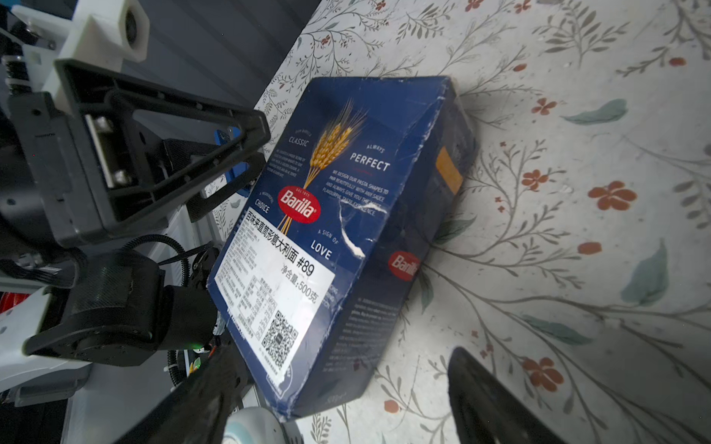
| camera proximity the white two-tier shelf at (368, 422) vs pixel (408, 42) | white two-tier shelf not found |
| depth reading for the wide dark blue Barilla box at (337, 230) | 15 centimeters |
